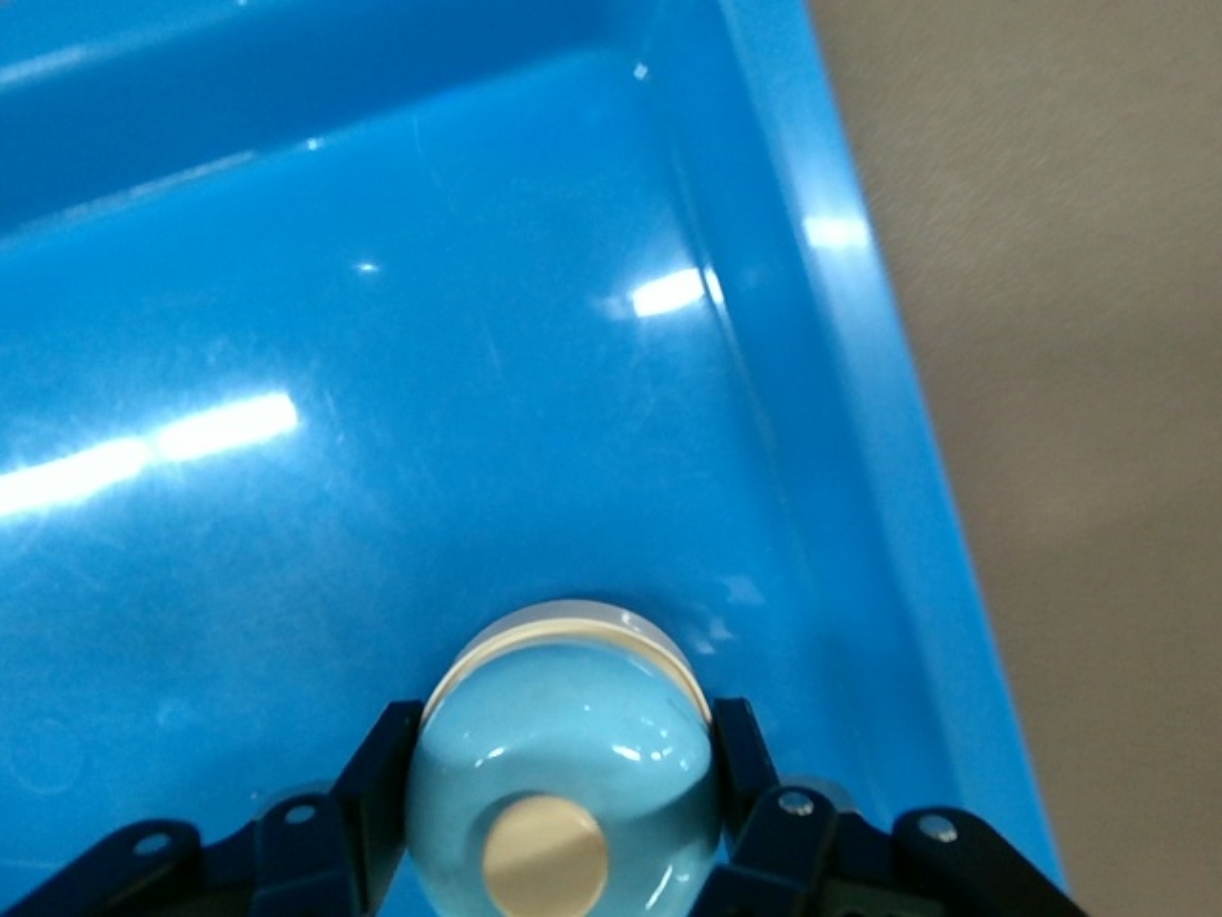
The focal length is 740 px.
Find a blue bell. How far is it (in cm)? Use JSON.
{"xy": [564, 765], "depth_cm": 11.9}
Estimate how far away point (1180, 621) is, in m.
0.169
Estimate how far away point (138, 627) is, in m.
0.161
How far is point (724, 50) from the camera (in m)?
0.133
